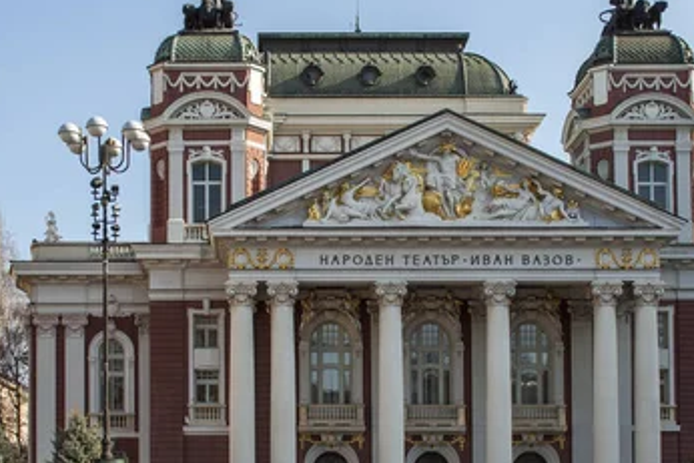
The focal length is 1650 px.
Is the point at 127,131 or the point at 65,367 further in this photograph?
the point at 65,367

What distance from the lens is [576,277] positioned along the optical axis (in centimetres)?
5498

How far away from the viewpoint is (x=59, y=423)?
203 ft

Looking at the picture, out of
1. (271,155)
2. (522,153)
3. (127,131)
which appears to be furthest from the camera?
(271,155)

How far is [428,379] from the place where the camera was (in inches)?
2333

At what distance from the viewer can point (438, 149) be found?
55606 millimetres

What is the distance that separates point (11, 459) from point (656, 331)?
21.8m

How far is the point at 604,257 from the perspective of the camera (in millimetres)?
55109

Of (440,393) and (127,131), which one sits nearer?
(127,131)

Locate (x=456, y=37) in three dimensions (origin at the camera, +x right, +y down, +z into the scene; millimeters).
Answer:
(4580, -8141, 69365)

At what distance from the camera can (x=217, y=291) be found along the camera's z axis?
59.6 metres

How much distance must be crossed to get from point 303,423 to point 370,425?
93.6 inches

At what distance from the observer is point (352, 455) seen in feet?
194

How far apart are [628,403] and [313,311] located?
11.7m

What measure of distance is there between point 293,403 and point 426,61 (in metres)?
19.4

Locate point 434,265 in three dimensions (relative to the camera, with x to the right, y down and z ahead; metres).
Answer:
(2.90, 1.13, 54.88)

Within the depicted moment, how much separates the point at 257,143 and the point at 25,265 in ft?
32.6

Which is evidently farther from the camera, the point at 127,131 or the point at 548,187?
the point at 548,187

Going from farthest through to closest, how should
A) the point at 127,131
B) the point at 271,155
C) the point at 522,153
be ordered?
1. the point at 271,155
2. the point at 522,153
3. the point at 127,131

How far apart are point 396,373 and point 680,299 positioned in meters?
12.1

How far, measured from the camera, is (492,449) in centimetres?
5478

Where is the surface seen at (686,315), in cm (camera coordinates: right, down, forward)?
(1242, 307, 6002)

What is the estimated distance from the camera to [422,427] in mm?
58530
